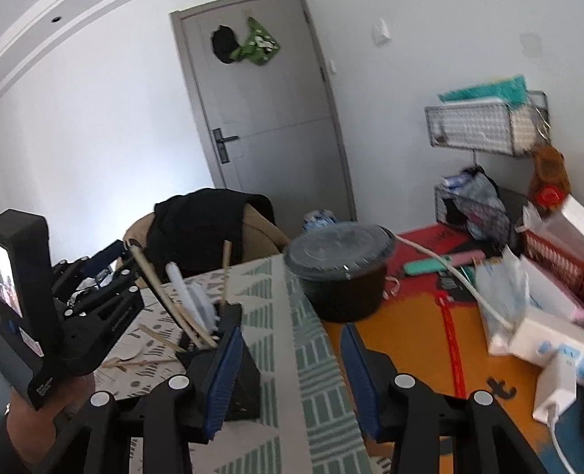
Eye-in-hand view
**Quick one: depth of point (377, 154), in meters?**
The camera is 1.267 m from point (377, 154).

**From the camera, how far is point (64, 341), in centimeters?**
12.4 cm or so.

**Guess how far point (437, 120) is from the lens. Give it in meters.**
Roughly 0.516 m from the viewpoint.

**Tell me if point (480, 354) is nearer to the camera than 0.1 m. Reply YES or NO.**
NO

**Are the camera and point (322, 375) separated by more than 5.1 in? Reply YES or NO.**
YES

